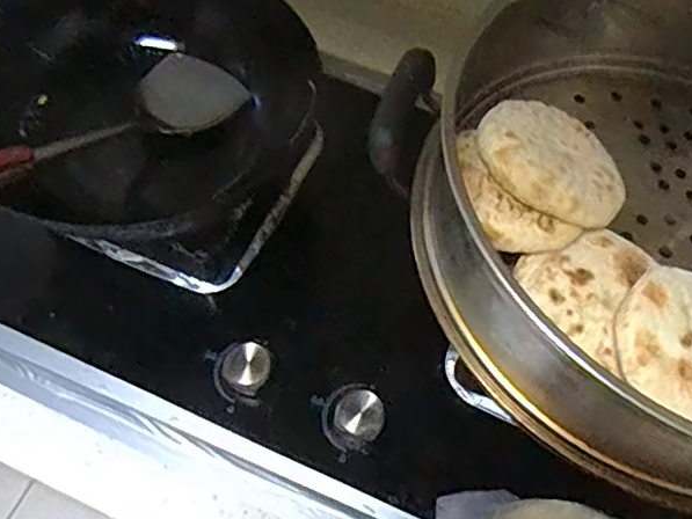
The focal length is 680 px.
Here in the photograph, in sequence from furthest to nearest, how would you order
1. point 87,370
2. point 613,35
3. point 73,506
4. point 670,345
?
point 73,506 → point 87,370 → point 613,35 → point 670,345

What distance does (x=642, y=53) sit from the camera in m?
0.524

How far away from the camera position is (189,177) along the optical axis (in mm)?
621

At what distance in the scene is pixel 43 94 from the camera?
60.8cm

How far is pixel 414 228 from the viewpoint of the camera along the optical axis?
1.435 feet

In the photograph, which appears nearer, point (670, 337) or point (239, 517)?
point (670, 337)

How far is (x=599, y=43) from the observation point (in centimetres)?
52.0

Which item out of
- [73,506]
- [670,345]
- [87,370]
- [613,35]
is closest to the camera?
[670,345]

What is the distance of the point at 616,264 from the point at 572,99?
16.3cm

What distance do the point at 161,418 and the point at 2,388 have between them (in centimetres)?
14.0

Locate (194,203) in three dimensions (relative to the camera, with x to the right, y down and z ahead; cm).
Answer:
(-13.8, -5.1, 62.1)

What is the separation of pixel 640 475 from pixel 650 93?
31.6cm

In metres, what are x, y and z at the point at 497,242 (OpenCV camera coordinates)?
(0.095, -0.011, 0.427)

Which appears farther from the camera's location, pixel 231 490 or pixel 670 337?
pixel 231 490

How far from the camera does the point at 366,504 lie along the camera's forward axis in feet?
1.712

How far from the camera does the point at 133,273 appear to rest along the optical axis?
0.615m

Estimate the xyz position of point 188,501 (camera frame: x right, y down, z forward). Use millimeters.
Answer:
(-123, 189, 533)

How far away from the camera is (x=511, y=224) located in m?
0.425

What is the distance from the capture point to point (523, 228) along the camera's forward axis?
42.4cm

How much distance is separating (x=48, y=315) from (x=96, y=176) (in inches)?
5.19

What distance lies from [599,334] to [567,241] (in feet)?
0.210

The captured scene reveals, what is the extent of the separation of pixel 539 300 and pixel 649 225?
0.129m
